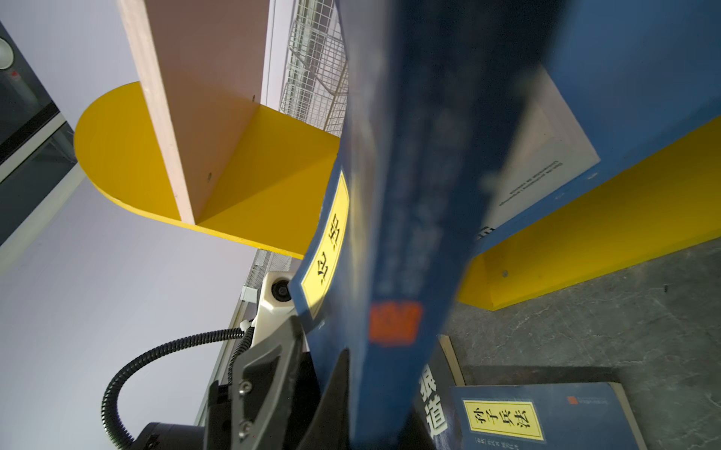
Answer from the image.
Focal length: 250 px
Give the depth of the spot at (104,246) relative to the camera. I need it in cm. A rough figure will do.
71 centimeters

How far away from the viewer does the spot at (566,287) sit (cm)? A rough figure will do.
29 centimeters

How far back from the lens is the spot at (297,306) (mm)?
174 millimeters

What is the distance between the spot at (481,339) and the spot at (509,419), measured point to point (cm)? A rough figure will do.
10 centimeters

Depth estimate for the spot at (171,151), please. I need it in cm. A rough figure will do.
18 centimeters

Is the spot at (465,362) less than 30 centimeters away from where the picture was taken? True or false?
false

